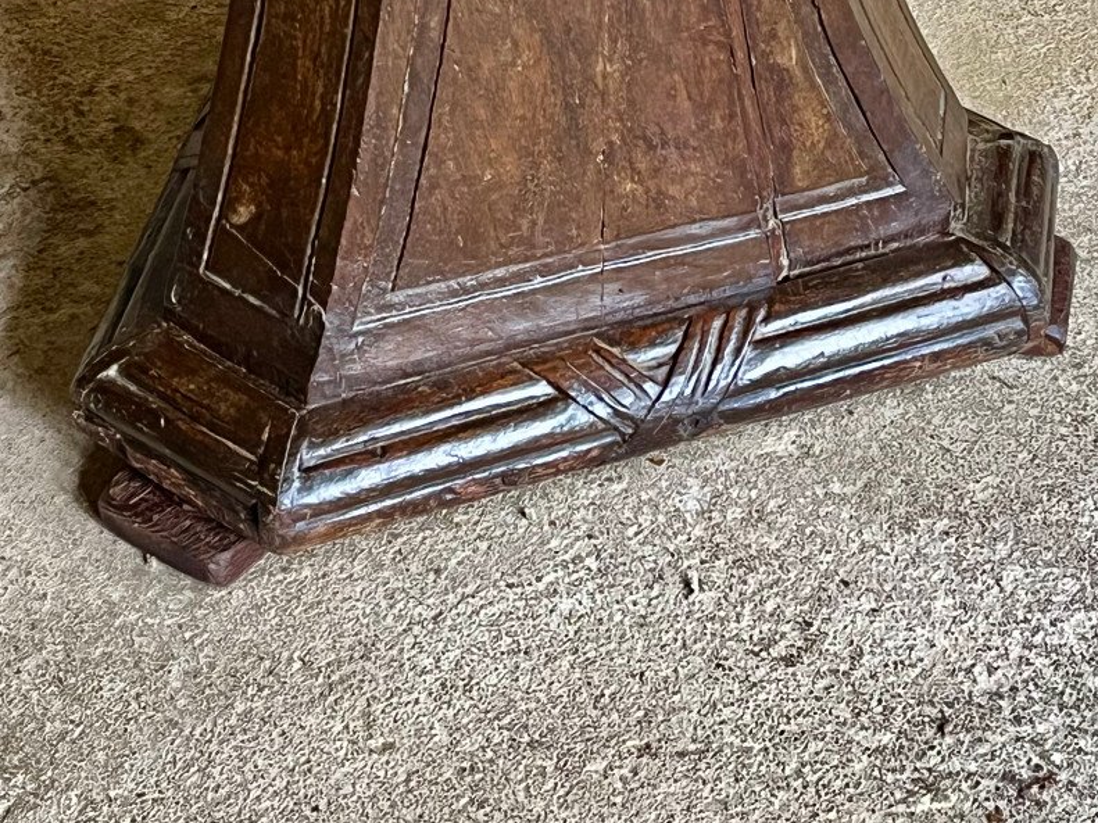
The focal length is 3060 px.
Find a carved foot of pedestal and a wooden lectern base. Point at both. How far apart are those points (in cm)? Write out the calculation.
Carved foot of pedestal: pixel (174, 530), depth: about 149.3 cm
Wooden lectern base: pixel (543, 64), depth: about 147.6 cm
Difference across the image: about 29.1 cm
Depth difference = 149.3 - 147.6 = 1.7 cm
Straight-line distance = sqrt(difference across the image^2 + depth difference^2) = sqrt(29.1^2 + 1.7^2) = 29.1 cm
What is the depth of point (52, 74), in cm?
182.1
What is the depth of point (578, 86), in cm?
148.8
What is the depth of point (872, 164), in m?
1.572
